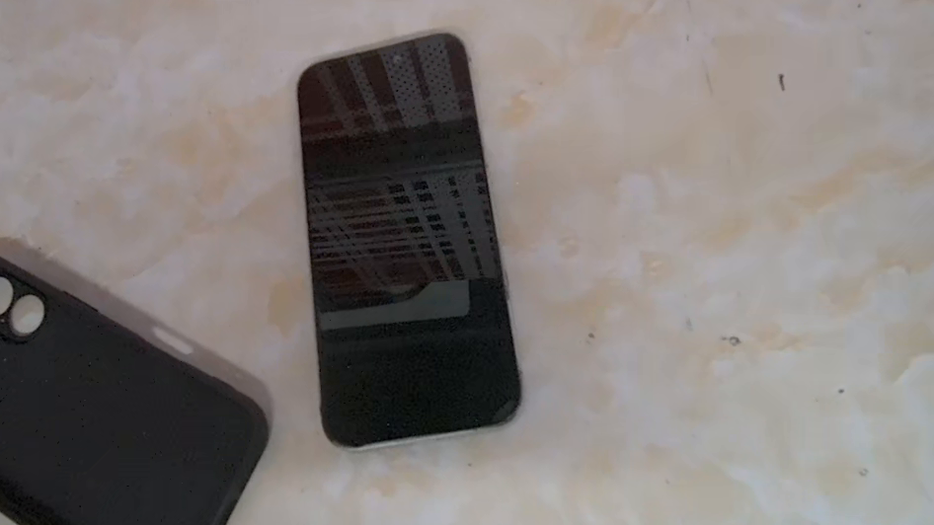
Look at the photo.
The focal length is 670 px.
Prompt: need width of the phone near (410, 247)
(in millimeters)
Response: 69 mm

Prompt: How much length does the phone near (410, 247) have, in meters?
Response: 0.144 m

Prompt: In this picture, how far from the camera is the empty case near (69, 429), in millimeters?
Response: 251 mm

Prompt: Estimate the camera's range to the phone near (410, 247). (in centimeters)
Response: 24.2 cm

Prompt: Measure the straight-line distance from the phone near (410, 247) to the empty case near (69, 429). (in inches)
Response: 5.7 in

